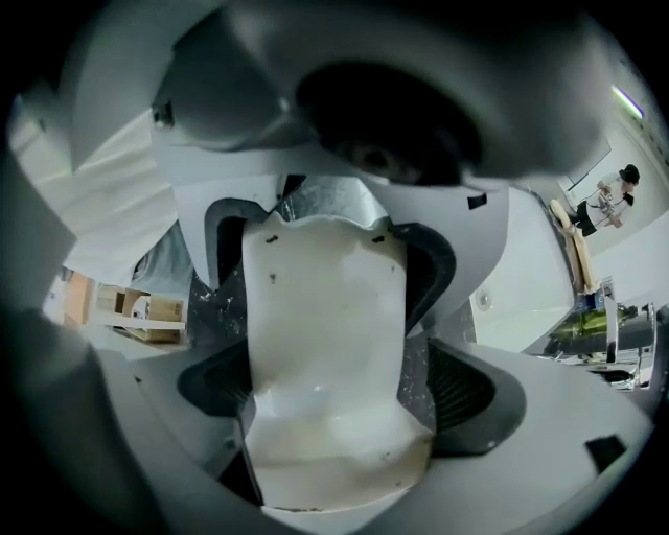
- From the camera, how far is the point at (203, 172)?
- 4.9 centimeters
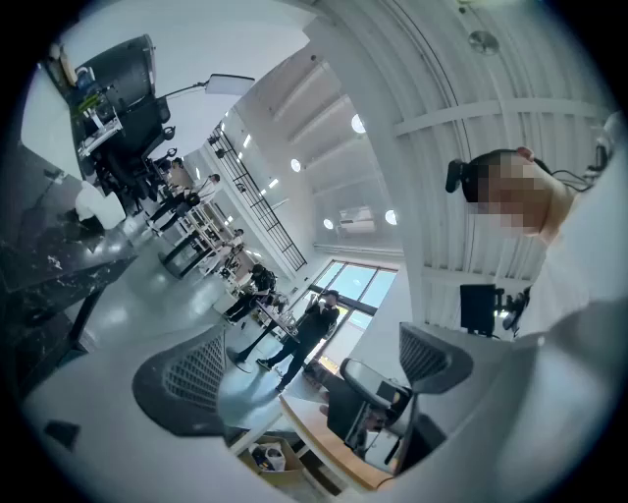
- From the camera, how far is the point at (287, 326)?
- 179.4 centimeters
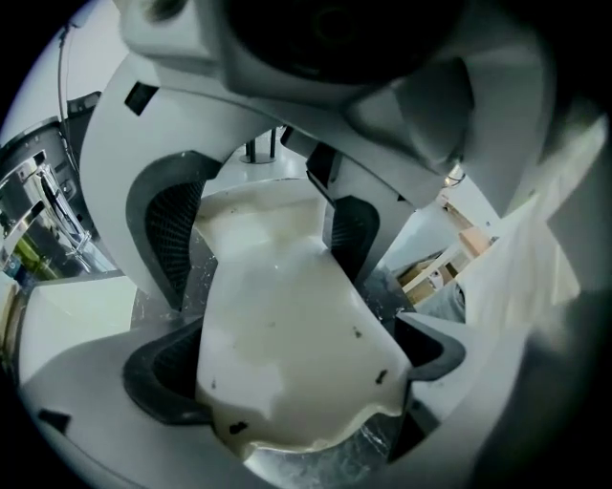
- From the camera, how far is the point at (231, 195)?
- 8.3 centimeters
